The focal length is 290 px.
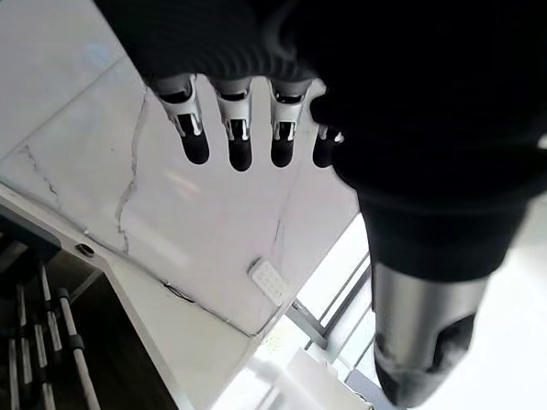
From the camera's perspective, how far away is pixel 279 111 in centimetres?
14.1

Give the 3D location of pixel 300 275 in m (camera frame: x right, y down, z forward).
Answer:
(0.097, 0.259, 1.040)

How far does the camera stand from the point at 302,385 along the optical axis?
99.2cm

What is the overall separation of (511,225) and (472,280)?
1.4 cm

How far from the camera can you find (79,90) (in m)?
0.479

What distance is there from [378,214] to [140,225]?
2.022 feet

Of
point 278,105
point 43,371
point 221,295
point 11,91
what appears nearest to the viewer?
point 278,105

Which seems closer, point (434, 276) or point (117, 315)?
point (434, 276)

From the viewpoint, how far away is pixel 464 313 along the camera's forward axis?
68mm

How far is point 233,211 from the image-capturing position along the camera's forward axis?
0.751 meters

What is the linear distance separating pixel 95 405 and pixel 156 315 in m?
0.483

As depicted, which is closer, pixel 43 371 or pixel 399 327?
pixel 399 327

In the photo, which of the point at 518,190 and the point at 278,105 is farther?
the point at 278,105

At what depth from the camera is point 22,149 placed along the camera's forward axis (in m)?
0.452

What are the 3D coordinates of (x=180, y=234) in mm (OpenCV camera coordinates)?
(-216, 68, 668)

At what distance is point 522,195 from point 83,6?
0.596 metres

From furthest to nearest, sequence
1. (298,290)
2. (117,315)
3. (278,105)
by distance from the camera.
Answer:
(298,290) → (117,315) → (278,105)

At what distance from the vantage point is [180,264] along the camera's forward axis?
2.267 feet

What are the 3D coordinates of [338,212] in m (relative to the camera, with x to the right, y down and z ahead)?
(0.242, 0.027, 1.079)

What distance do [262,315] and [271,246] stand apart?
26.5 centimetres

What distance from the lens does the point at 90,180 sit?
523 millimetres

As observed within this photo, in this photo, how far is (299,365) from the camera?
1037 millimetres

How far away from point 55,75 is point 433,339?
579 mm
